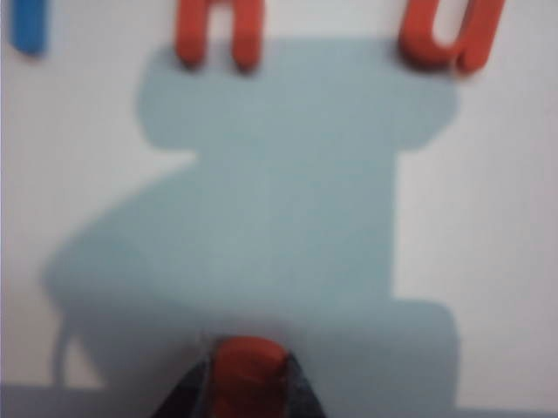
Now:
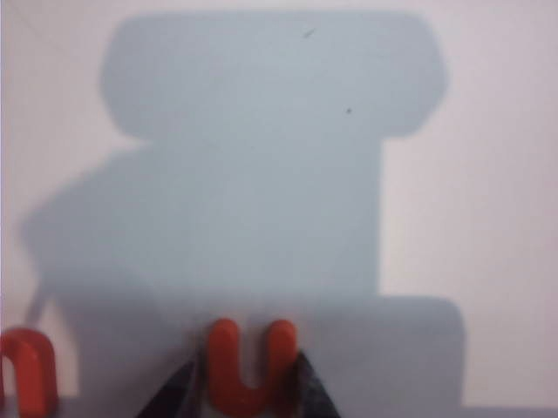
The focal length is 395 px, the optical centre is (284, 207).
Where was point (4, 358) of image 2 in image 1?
[214, 10]
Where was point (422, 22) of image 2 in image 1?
out of view
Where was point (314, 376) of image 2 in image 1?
on the gripper
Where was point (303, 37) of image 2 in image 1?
out of view
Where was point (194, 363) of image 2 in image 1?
on the gripper
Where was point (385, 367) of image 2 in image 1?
out of view
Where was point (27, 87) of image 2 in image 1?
out of view
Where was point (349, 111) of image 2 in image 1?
out of view
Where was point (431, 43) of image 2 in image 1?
out of view
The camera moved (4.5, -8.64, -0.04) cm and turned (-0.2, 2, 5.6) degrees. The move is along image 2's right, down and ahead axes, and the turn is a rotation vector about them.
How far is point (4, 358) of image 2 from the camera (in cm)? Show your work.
In image 1: (214, 10)
Lens distortion: small
With the camera's turn undone = (214, 10) rotated by (0.2, -2, -5.6) degrees = (180, 15)
Parallax in y = 15 - 358 = -343 px
Pixels from centre = 15 - 207 = -192 px
Depth = (focal length · move down - pixels from centre · move ahead) / parallax = (395 · (-8.64) - (-192) · (-0.04)) / (-343) = (-3412.8 - 7.68) / (-343) = -3420.48 / (-343) = 10.0 cm
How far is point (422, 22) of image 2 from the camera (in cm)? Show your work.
In image 1: out of view, so can't triangulate
Depth ≈ 9.1 cm
